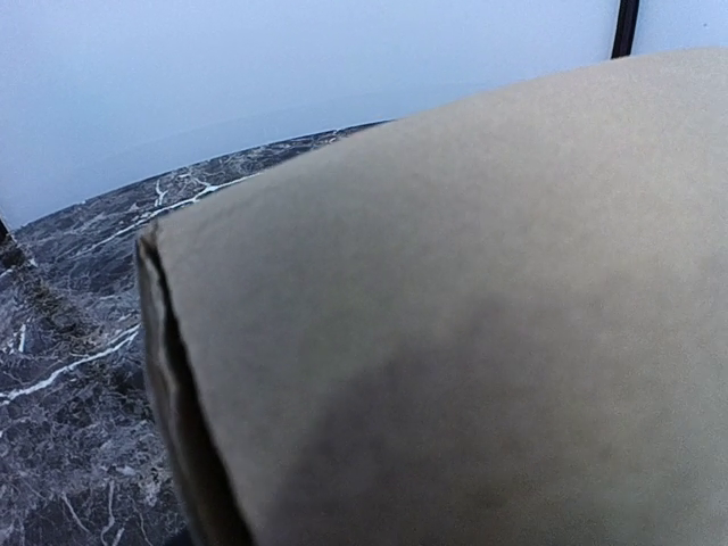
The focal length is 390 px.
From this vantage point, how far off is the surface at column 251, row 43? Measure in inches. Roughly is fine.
17 in
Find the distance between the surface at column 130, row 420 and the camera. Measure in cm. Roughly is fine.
23 cm
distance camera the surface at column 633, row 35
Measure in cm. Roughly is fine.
55 cm
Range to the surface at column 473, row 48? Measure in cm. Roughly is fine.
53 cm
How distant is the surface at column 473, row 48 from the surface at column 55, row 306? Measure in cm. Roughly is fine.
67 cm
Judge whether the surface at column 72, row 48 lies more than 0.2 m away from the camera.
yes
